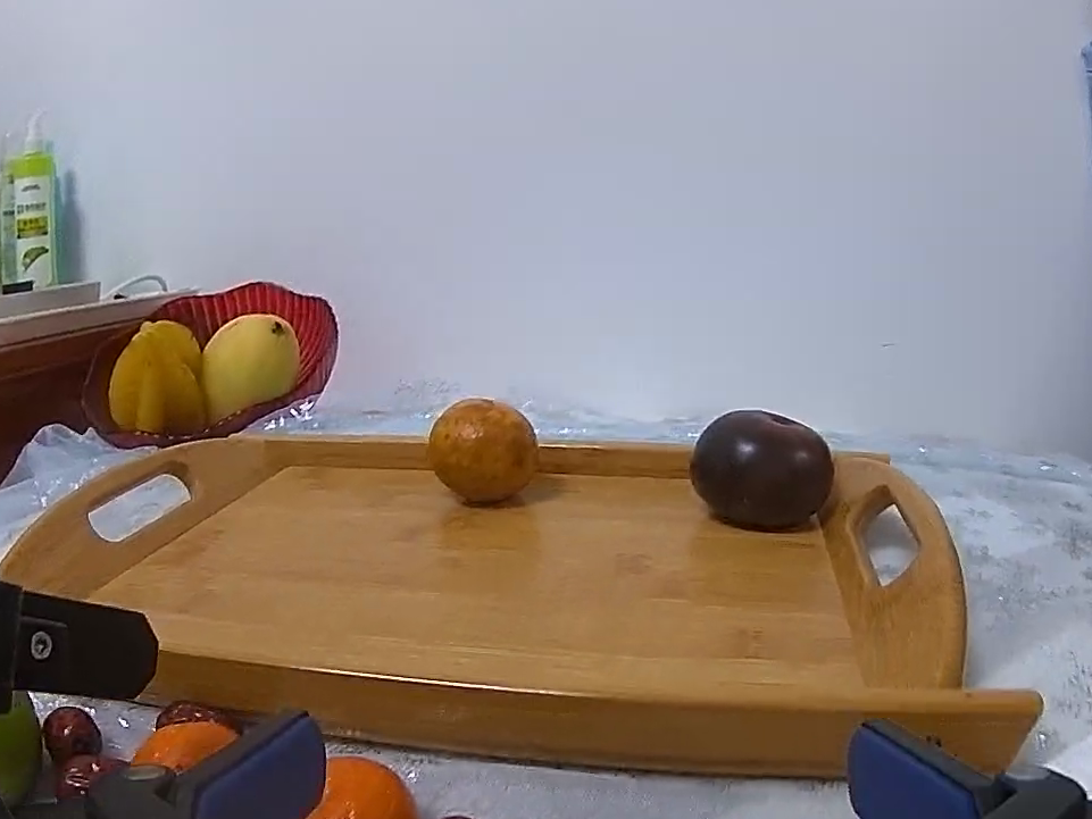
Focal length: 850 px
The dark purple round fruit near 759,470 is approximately 0.06 m in width.
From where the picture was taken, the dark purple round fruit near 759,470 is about 0.36 m away.
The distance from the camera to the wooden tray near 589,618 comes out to 0.29 m.
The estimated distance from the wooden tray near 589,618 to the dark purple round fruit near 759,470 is 0.11 m.
